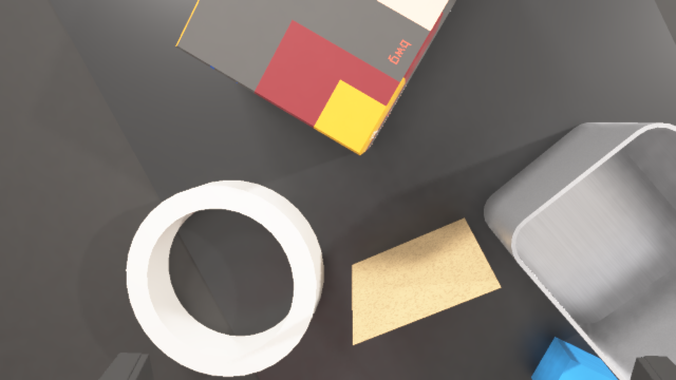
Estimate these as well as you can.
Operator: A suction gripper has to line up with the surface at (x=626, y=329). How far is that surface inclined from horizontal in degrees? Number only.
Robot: 90
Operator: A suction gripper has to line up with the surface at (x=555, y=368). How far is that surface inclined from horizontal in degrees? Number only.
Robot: 90
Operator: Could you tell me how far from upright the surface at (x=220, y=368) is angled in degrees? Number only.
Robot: 90
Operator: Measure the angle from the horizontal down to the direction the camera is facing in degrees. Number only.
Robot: 79
